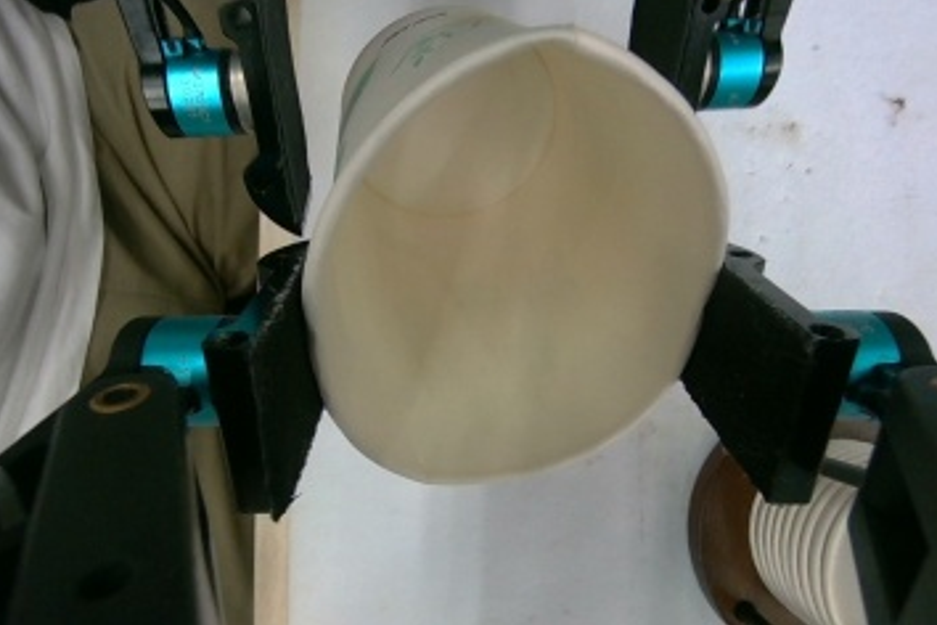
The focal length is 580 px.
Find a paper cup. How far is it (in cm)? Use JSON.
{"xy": [517, 242], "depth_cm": 14.4}
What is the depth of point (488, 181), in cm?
15.1
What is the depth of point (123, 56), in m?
0.322
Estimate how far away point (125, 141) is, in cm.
32.2
